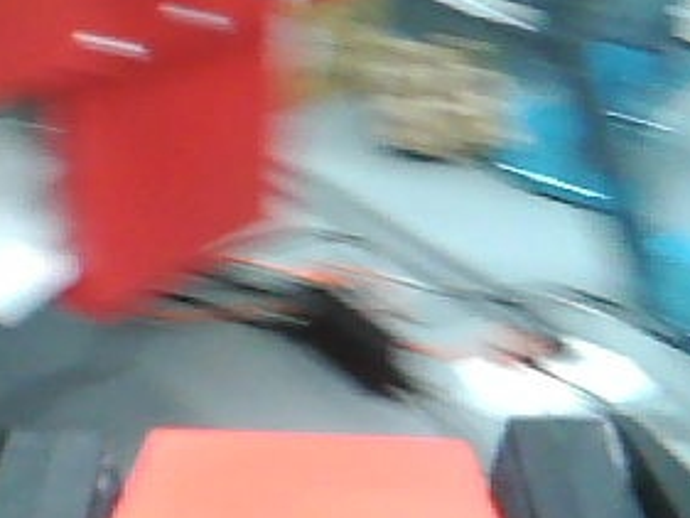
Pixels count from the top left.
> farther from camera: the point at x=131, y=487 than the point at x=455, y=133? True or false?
false
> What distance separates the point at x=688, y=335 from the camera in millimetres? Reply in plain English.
1831 millimeters.
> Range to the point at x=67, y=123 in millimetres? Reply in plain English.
That's 1032 millimeters.
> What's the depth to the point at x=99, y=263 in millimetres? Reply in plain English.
It's 1139 millimeters away.
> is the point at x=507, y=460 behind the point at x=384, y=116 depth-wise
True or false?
false
